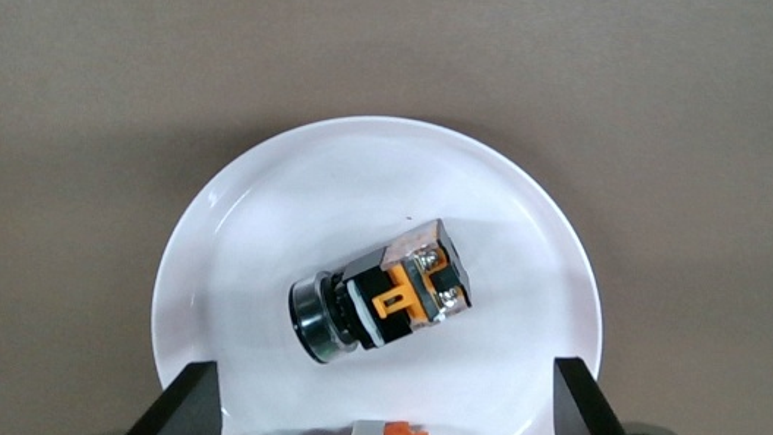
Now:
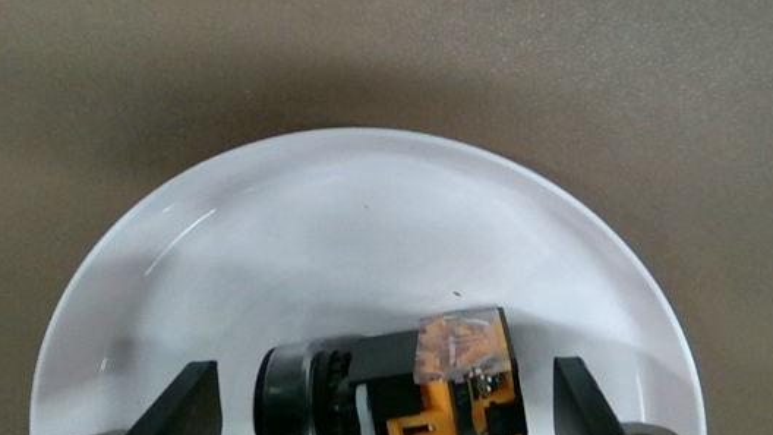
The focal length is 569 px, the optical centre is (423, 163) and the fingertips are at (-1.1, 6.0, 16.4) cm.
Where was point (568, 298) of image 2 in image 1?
[482, 201]
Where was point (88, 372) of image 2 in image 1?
[184, 322]
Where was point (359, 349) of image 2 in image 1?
[348, 266]
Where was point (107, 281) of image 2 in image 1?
[183, 258]
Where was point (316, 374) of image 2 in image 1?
[325, 288]
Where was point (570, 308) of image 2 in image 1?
[485, 208]
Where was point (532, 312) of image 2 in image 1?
[461, 217]
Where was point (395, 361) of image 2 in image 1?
[369, 262]
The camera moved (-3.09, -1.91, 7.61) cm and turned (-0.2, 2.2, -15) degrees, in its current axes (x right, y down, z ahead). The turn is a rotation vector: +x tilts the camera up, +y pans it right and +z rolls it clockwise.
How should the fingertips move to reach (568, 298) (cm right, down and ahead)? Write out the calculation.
Same point in image 1: (482, 201)
Lens distortion: small
Without the rotation = (482, 201) rotated by (0.2, -2.2, 15) degrees = (449, 210)
Parallax in x = 449 − 568 = -119 px
Pixels from centre = 449 − 423 = 26 px
Depth = (focal length × move right − pixels from centre × move ahead) / parallax = (569 × (-3.09) − 26 × 7.61) / (-119) = (-1758.21 − 197.86) / (-119) = -1956.07 / (-119) = 16.4 cm
Right of the camera = (x − centre x) × depth / focal length = (568 − 423) × 16.4 / 569 = 4.2 cm
Down from the camera = (y − centre y) × depth / focal length = (298 − 163) × 16.4 / 569 = 3.9 cm
Offset = (right, down, depth) − fingertips = (4.2, 3.9, 16.4) − (-1.1, 6.0, 16.4) = (5.3, -2.1, 0.0) cm
Would closing now pinch that exact spot? no
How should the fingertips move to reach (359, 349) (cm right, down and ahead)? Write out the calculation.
Same point in image 1: (348, 266)
Lens distortion: small
Without the rotation = (348, 266) rotated by (0.2, -2.2, 15) degrees = (302, 239)
Parallax in y = 239 − 349 = -110 px
Pixels from centre = 239 − 163 = 76 px
Depth = (focal length × move down − pixels from centre × move ahead) / parallax = (569 × (-1.91) − 76 × 7.61) / (-110) = (-1086.79 − 578.36) / (-110) = -1665.15 / (-110) = 15.1 cm
Right of the camera = (x − centre x) × depth / focal length = (359 − 423) × 15.1 / 569 = -1.7 cm
Down from the camera = (y − centre y) × depth / focal length = (349 − 163) × 15.1 / 569 = 4.9 cm
Offset = (right, down, depth) − fingertips = (-1.7, 4.9, 15.1) − (-1.1, 6.0, 16.4) = (-0.6, -1.1, -1.3) cm
Would closing now pinch that exact spot? maybe
